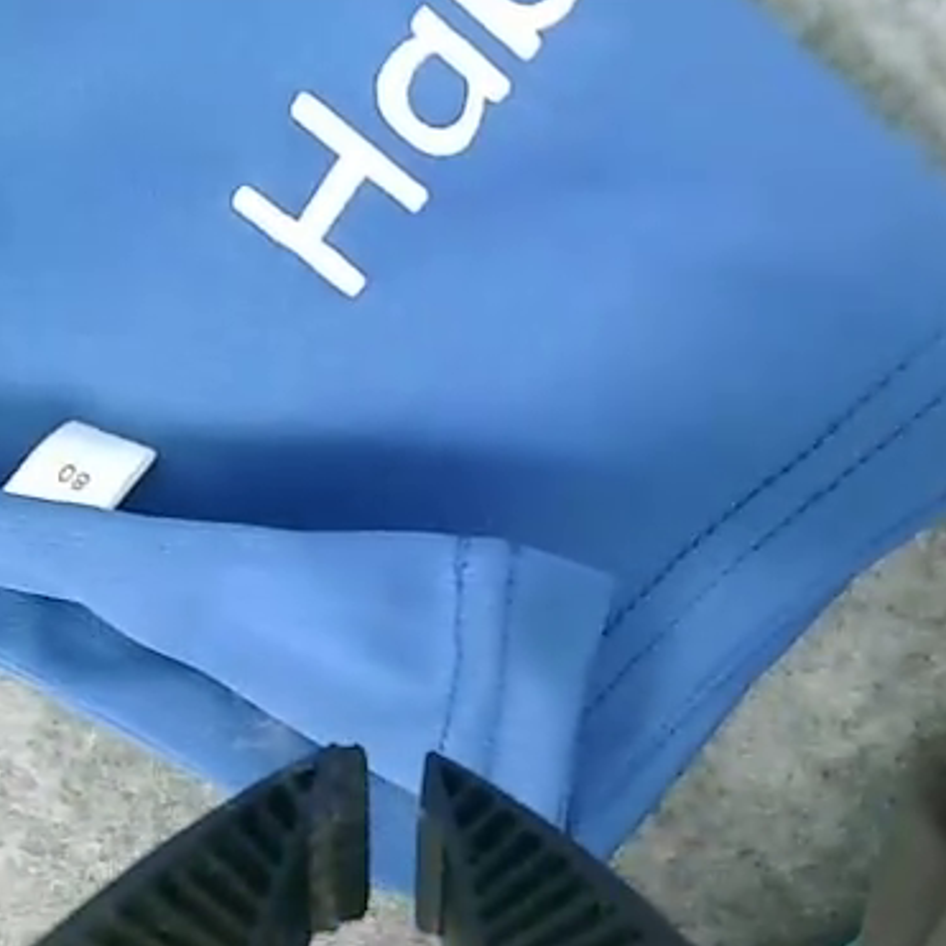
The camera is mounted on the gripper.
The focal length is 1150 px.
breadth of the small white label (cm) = 1.2
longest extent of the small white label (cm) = 1.7
